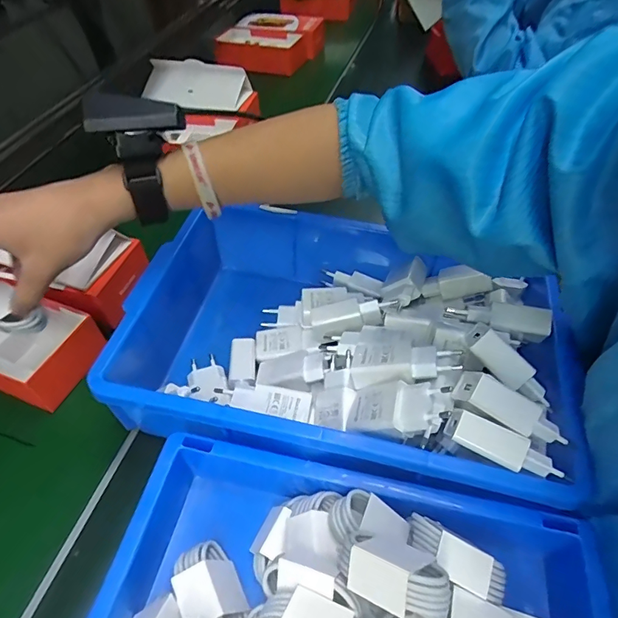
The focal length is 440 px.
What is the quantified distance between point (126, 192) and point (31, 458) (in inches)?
13.43

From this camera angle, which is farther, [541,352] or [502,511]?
[541,352]

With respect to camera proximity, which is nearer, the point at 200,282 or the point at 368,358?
the point at 368,358

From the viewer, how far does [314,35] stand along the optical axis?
932 millimetres

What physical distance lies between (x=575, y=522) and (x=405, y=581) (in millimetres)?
152

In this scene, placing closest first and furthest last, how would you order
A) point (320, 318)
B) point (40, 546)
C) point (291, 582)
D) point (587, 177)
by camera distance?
point (587, 177), point (291, 582), point (320, 318), point (40, 546)

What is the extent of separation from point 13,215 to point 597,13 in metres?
0.802

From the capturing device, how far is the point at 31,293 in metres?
0.359

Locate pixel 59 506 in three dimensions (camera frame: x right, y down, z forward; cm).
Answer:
(-27.3, 21.6, 48.7)

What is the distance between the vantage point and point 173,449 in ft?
1.095

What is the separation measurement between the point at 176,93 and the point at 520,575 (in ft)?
2.473

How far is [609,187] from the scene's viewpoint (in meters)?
0.225

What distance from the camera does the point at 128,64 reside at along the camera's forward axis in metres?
1.212

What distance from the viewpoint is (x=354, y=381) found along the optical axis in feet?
1.153

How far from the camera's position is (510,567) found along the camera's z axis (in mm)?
333

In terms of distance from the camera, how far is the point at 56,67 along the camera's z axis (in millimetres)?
1419

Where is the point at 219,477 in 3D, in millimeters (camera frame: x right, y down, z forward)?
(-74, 140, 369)

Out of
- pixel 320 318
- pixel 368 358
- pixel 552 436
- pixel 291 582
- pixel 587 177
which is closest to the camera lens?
pixel 587 177

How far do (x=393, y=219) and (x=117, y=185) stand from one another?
208 mm

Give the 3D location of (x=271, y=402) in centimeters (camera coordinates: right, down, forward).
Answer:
(-3.0, 7.4, 35.3)

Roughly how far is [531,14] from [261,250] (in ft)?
2.124

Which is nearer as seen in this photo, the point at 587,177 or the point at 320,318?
the point at 587,177

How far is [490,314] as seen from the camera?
0.374 m
